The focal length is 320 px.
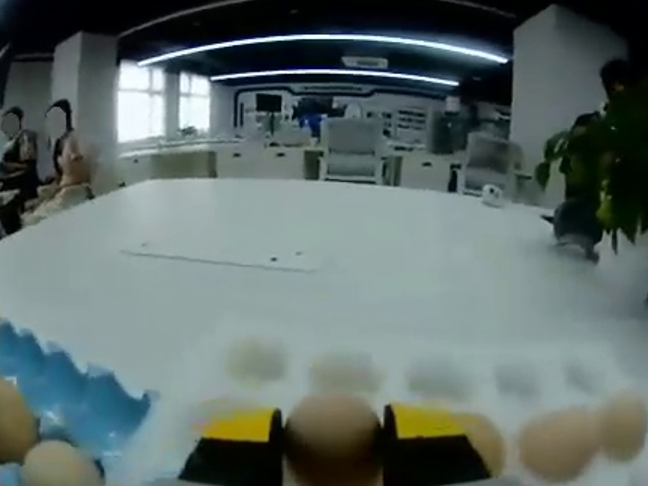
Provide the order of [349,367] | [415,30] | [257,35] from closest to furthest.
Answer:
[349,367], [415,30], [257,35]

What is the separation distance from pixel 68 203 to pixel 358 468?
89.09 inches

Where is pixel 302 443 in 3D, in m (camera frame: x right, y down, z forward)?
(-0.007, 0.066, 0.089)

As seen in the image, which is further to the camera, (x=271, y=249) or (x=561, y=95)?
(x=561, y=95)

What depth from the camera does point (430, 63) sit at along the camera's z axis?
5.176m

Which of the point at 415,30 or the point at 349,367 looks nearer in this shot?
the point at 349,367

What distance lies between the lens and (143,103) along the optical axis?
454.1 cm

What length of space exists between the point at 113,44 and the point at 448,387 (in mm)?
5051

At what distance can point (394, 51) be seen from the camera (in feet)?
16.721

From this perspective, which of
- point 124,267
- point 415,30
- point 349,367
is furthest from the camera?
point 415,30

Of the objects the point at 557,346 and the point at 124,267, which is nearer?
the point at 557,346

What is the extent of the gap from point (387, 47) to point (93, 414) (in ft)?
20.546

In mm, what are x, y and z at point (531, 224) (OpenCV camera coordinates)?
(462, -47, 597)

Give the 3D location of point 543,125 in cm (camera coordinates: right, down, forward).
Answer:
(201.9, -113.1, 227.1)

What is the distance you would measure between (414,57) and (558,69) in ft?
12.546

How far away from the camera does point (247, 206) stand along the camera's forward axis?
0.617 meters

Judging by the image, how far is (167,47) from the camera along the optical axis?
412.3 centimetres

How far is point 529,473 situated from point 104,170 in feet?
12.539

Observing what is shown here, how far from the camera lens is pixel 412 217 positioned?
576 mm

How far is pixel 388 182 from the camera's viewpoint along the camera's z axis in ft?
8.390

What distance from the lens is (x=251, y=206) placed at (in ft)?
2.028

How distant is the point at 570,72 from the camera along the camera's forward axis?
6.112 feet
